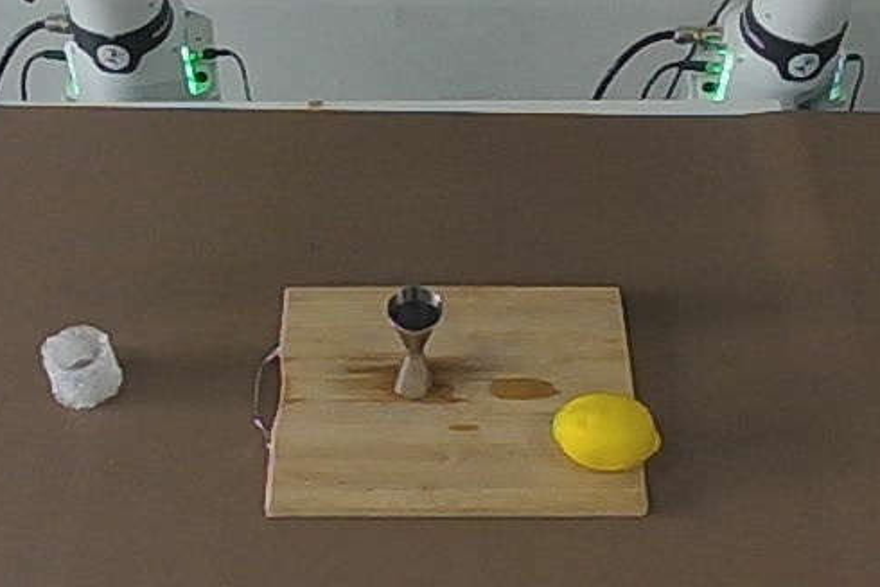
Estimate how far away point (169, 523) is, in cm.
95.1
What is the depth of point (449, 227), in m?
1.151
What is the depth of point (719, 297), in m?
1.103
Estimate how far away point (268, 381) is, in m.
1.030
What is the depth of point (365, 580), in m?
0.920
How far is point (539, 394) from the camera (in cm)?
101.1
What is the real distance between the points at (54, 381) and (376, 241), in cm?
34.5
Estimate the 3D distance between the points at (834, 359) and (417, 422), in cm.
40.7
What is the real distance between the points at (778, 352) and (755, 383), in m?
0.046
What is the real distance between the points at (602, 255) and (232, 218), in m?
0.387
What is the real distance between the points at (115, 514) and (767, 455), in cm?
58.0
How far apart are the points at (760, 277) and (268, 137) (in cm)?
55.0
